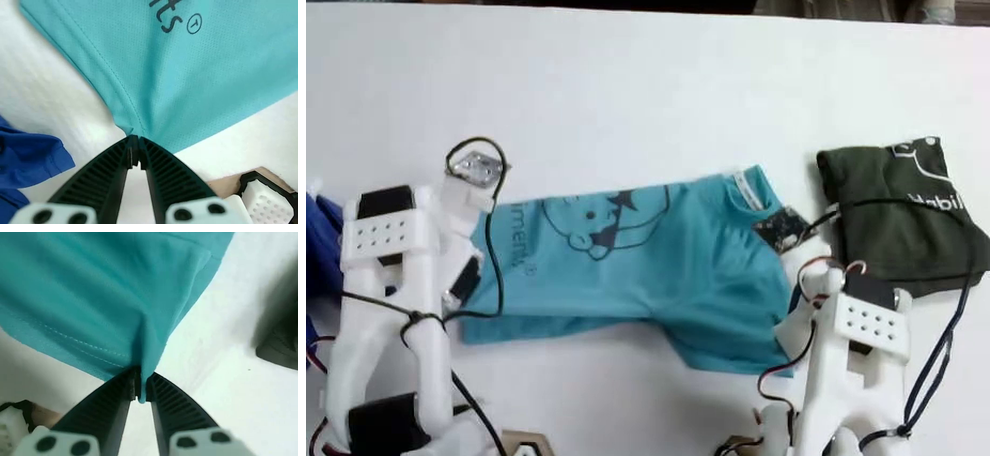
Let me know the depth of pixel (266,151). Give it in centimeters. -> 19
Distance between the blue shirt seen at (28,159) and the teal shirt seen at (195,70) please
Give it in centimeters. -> 14
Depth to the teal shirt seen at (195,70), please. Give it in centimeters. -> 15
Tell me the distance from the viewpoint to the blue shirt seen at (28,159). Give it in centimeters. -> 16
